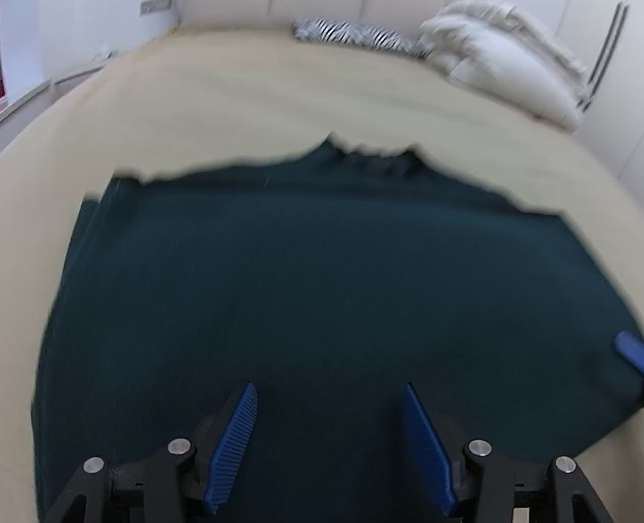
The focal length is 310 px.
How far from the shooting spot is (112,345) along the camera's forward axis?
0.384ft

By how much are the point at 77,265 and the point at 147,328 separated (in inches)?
2.77

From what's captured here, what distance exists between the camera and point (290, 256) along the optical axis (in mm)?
173

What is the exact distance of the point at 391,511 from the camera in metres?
0.10

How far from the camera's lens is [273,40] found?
0.97m

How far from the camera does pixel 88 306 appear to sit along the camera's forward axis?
0.417 feet

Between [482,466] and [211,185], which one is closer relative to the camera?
[482,466]

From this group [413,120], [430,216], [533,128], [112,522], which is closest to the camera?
[112,522]

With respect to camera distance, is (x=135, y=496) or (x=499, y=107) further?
(x=499, y=107)

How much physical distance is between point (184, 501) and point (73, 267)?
0.15 meters

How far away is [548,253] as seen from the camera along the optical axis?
23.1 centimetres

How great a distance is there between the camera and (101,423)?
93 mm

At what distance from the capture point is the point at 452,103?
2.065 ft

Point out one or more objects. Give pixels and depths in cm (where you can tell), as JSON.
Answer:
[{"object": "dark teal garment", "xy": [306, 298], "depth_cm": 15.5}, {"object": "zebra-patterned pillow", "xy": [353, 36], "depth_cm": 111.9}, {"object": "cream bed sheet", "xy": [235, 104]}]

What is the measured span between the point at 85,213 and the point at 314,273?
16.8 cm

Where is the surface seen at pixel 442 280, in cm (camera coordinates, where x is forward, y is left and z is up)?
(18.2, -7.3, -1.0)

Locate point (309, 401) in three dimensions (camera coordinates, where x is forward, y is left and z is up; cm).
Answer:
(12.1, 0.5, -5.8)

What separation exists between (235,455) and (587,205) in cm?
61.0
